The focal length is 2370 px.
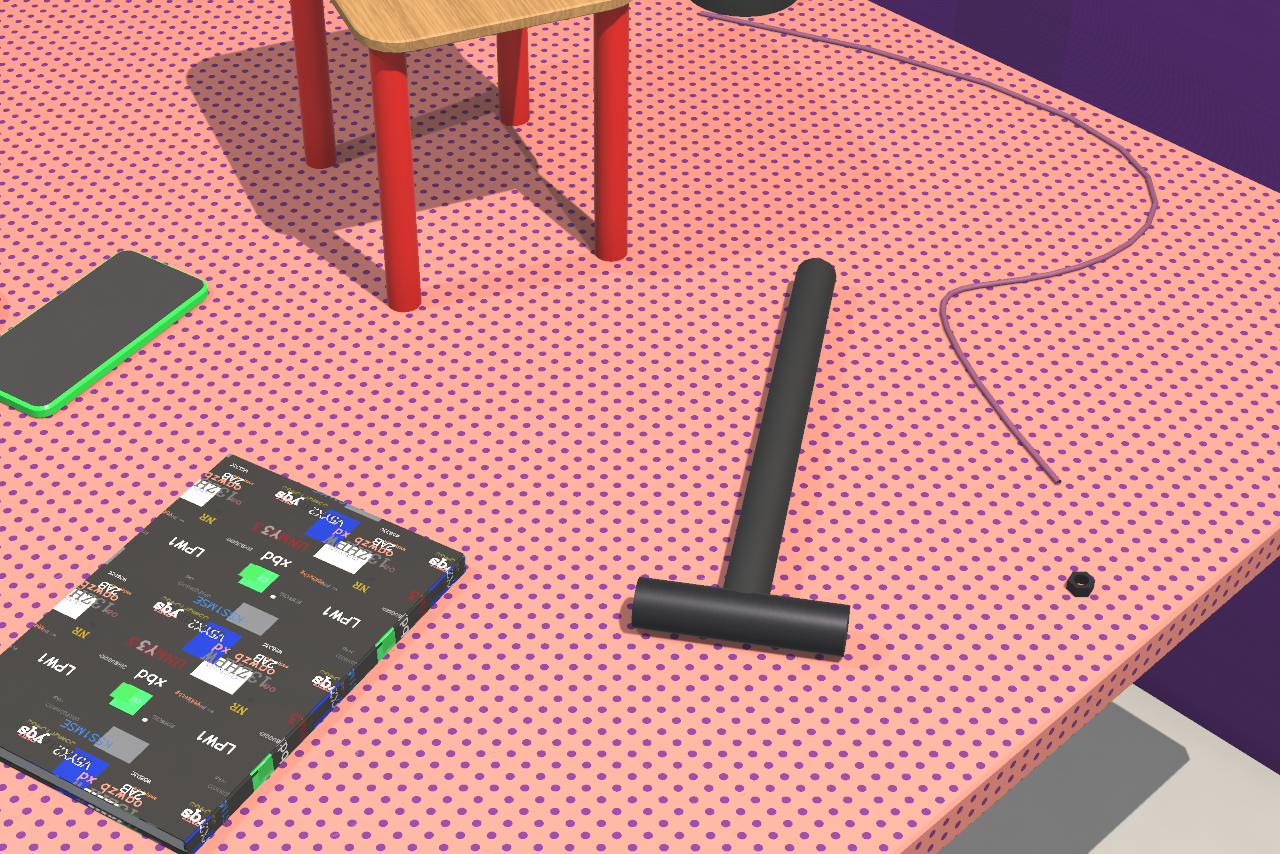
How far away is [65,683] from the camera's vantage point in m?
1.183

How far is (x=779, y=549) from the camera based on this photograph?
1262 mm

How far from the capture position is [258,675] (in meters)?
1.188

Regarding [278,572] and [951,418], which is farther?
[951,418]

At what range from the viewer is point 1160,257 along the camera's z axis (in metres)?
1.494

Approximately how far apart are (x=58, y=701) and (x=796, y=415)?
0.433m

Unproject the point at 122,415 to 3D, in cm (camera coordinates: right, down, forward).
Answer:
(-29.8, -0.7, 136.5)

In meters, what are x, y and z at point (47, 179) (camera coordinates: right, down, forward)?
(-0.388, -0.162, 1.550)

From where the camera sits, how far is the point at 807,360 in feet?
4.501

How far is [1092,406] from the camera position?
137.9 cm

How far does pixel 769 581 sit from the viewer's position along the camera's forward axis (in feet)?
4.055

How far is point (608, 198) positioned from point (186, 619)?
15.70 inches

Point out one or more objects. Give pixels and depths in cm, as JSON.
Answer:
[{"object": "book", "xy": [211, 649], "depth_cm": 120.2}, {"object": "nut", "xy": [1078, 580], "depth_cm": 126.2}]

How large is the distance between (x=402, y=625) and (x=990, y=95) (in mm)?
647

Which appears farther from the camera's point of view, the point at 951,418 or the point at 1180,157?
the point at 1180,157

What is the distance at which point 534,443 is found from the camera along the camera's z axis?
53.10 inches

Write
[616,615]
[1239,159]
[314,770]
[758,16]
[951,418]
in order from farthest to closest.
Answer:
1. [1239,159]
2. [758,16]
3. [951,418]
4. [616,615]
5. [314,770]

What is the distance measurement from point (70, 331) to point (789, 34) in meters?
0.577
